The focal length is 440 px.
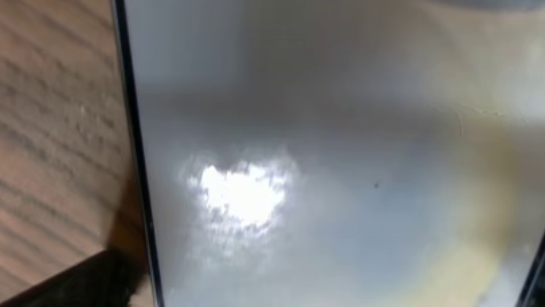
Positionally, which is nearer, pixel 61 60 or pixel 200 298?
pixel 61 60

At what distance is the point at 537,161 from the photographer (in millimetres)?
75

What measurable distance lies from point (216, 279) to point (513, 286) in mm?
65

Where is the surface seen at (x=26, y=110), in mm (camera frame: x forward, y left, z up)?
(86, 44, 8)

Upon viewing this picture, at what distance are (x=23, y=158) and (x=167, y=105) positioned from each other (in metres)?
0.03

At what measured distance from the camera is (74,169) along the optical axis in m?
0.09

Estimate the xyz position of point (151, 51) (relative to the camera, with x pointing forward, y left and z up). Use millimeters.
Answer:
(76, 20, 17)

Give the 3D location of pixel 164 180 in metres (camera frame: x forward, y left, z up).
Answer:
(0.089, 0.020, -0.005)

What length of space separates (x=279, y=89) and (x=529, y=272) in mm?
67

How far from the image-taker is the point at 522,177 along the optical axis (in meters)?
0.08

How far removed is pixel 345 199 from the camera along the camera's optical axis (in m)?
0.09

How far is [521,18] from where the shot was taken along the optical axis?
0.207 ft

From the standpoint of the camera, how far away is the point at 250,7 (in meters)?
0.07

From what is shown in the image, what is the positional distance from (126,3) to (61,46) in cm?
1.5

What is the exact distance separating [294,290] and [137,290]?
0.118 ft

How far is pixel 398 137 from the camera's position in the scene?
0.08 m

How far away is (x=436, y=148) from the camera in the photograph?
3.02 inches

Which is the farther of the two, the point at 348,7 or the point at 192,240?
the point at 192,240

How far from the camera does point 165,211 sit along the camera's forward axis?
9.2cm

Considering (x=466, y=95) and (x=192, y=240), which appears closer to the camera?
(x=466, y=95)

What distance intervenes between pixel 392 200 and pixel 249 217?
2.9 cm
